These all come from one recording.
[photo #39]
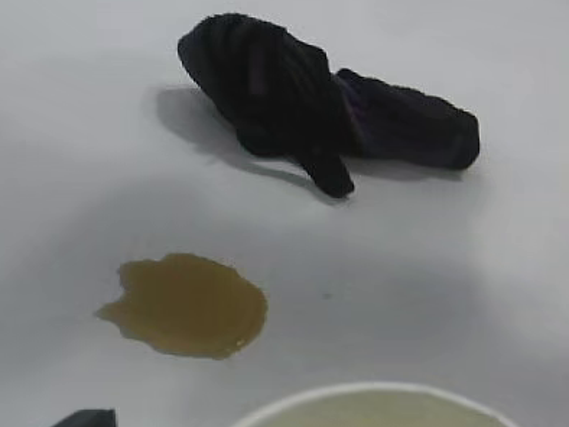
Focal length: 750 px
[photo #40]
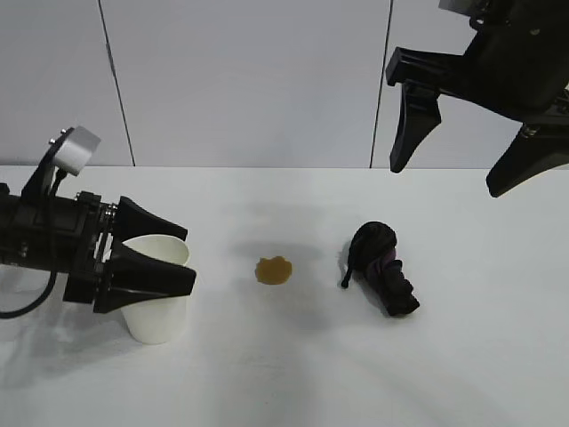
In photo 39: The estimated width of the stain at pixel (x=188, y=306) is 5 centimeters.
